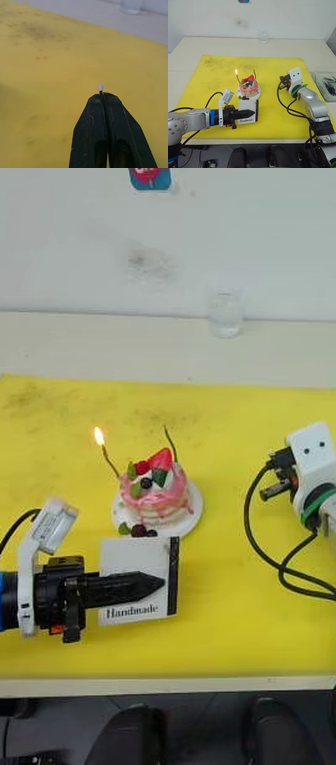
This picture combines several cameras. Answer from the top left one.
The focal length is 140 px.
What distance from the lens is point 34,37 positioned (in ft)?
0.83

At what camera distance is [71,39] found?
0.26 metres

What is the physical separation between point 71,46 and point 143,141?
211 mm

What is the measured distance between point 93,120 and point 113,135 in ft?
0.04

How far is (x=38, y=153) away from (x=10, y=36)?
0.715 feet

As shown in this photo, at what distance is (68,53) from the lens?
22.7 centimetres

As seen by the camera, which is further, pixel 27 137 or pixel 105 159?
pixel 27 137

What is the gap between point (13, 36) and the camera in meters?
0.25

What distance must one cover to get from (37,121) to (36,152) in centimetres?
2.9

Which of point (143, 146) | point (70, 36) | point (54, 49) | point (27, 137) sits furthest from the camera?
point (70, 36)

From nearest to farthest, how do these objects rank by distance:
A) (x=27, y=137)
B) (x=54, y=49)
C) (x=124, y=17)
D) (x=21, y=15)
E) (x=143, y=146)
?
1. (x=143, y=146)
2. (x=27, y=137)
3. (x=54, y=49)
4. (x=21, y=15)
5. (x=124, y=17)

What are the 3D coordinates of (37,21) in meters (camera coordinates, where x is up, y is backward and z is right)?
(0.137, -0.301, -0.102)

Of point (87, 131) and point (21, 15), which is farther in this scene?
point (21, 15)

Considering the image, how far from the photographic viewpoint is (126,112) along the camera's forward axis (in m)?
0.07

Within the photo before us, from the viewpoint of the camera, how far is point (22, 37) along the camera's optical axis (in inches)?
9.79

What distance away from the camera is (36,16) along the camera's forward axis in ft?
1.05

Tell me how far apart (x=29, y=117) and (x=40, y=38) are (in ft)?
0.54

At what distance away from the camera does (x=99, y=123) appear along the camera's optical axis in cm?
6.5

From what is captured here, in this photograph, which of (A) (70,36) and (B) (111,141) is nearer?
(B) (111,141)

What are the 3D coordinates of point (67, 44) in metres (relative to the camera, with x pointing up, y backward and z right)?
(0.071, -0.246, -0.030)

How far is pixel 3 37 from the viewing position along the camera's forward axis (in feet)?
0.80

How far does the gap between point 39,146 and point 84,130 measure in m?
0.08

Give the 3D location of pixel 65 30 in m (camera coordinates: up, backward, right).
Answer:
(0.110, -0.282, -0.038)
